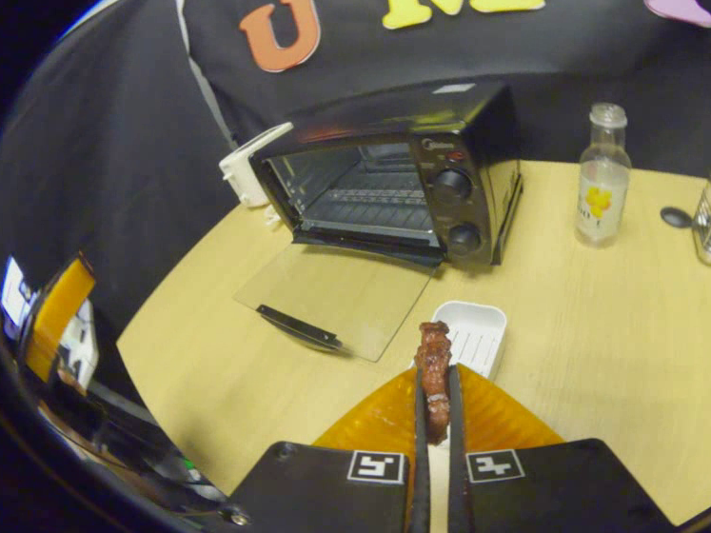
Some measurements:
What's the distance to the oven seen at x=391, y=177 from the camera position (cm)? Approximately 54.0 cm.
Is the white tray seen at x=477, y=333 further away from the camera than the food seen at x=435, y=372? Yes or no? Yes.
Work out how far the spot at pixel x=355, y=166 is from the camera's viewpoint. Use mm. Approximately 584 mm.
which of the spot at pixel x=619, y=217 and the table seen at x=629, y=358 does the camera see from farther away The spot at pixel x=619, y=217.
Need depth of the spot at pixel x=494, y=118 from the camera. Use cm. Approximately 27.5 cm.
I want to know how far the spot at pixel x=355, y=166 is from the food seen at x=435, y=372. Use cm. Approximately 54.1 cm.
